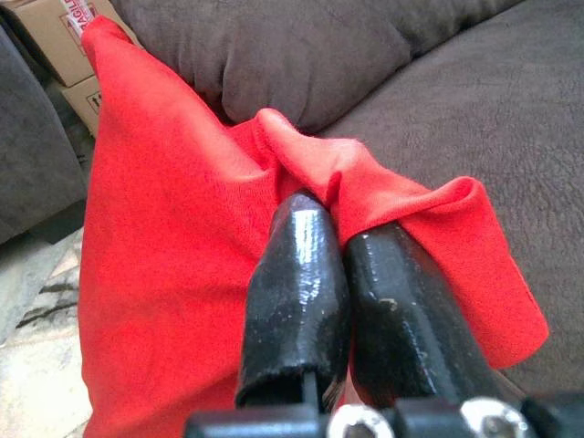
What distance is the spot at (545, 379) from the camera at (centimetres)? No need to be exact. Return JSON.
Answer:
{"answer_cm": 16}
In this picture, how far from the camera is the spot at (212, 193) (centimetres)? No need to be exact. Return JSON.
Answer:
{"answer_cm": 12}
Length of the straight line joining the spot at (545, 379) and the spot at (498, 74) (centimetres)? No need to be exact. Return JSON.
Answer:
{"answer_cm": 19}
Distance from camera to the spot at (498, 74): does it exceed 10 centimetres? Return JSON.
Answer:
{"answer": true}
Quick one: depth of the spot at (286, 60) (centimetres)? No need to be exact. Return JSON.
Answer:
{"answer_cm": 25}
